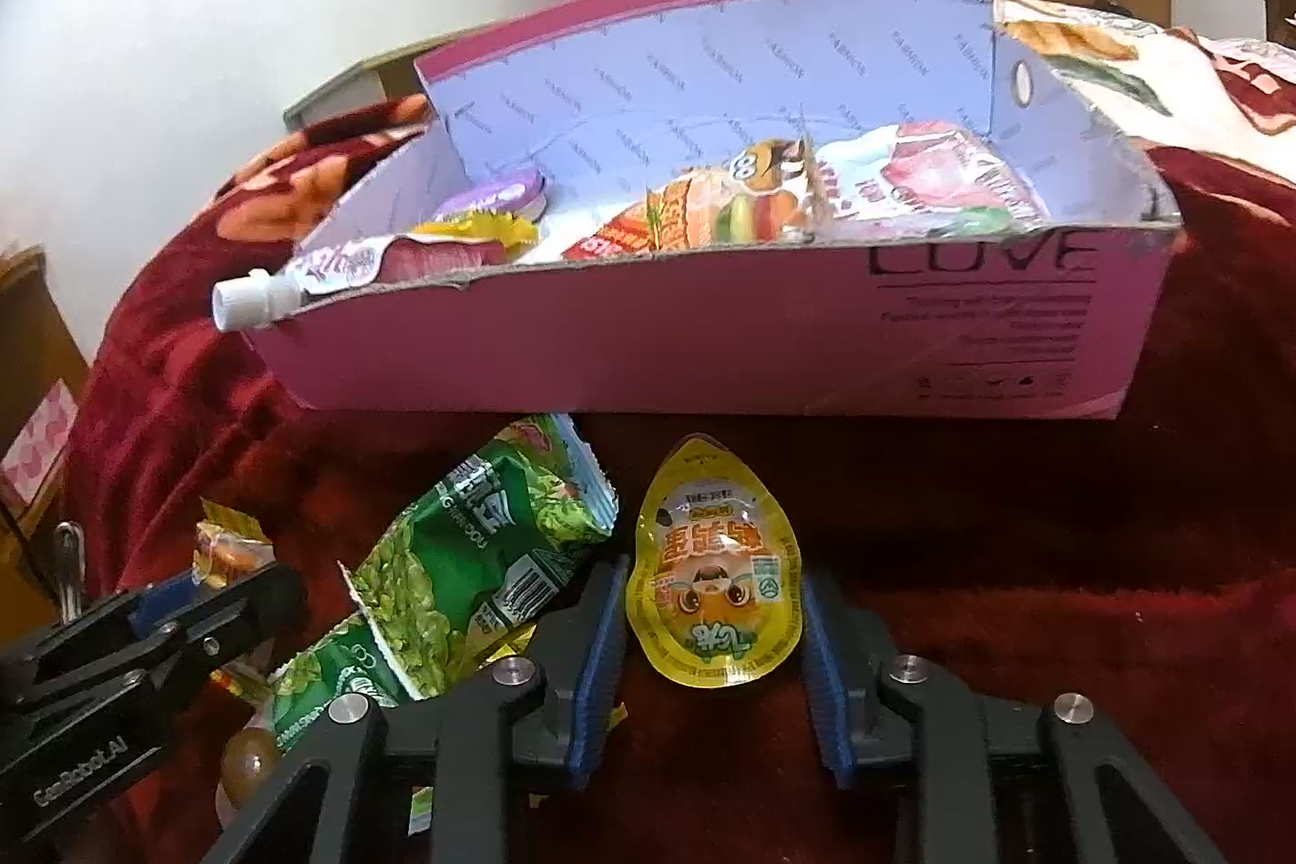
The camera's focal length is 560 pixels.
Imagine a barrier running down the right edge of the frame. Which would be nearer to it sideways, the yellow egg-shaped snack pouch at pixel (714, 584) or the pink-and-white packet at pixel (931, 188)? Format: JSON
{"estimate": "the pink-and-white packet"}
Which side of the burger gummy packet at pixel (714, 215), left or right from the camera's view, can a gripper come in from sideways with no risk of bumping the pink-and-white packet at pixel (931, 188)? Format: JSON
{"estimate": "left"}
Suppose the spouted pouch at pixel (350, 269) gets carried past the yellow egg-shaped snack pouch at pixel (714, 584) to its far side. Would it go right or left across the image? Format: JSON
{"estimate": "right"}
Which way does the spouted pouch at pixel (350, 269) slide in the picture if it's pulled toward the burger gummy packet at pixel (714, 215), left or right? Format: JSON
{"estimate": "right"}
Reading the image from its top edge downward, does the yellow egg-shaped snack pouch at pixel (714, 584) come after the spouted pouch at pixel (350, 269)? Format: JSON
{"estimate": "yes"}
